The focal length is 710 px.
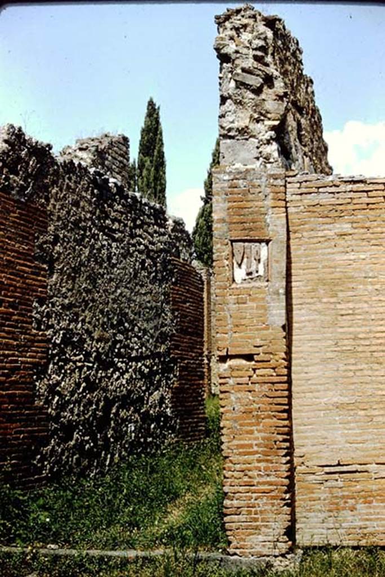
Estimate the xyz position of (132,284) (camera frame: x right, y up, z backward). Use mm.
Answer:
(-883, 62, -10445)

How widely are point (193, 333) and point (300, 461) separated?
6.41 meters

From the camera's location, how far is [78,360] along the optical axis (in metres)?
9.03

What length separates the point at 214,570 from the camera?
221 inches

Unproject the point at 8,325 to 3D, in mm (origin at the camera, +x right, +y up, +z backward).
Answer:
(-1976, -397, -7676)

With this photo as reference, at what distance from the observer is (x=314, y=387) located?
6102mm

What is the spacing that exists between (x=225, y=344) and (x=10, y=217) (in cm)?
315

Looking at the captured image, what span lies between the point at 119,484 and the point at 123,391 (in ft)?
5.38

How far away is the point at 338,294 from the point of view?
6.20 metres

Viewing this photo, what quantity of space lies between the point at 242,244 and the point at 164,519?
123 inches

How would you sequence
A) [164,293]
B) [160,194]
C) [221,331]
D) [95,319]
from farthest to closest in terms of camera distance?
[160,194]
[164,293]
[95,319]
[221,331]

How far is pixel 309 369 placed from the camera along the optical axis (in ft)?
20.1

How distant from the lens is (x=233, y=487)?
5.80 meters

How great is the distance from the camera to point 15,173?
7.99 m

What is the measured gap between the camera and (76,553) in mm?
6117

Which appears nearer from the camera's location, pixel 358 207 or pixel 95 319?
pixel 358 207

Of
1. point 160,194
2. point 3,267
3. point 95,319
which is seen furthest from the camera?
point 160,194

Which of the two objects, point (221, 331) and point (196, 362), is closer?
point (221, 331)

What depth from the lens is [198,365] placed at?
41.0 ft

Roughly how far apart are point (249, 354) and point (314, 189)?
1595 mm

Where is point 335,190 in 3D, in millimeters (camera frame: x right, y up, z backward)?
(1268, 871, -6320)

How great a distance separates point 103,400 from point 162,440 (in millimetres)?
1834

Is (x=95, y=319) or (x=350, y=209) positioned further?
(x=95, y=319)
